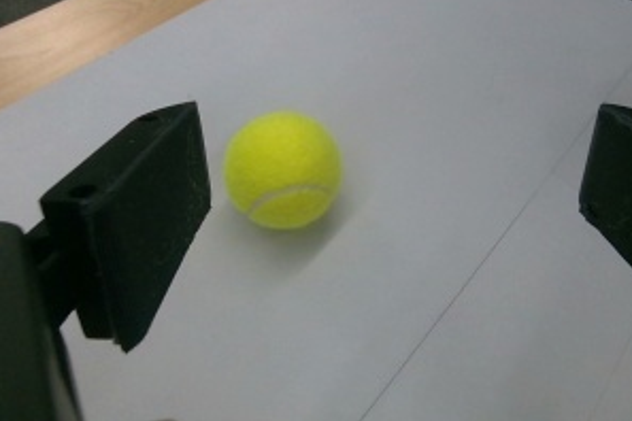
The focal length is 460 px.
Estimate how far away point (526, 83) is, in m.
0.376
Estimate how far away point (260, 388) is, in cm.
23.2
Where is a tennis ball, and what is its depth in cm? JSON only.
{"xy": [281, 156], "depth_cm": 23.6}
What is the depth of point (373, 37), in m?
0.383
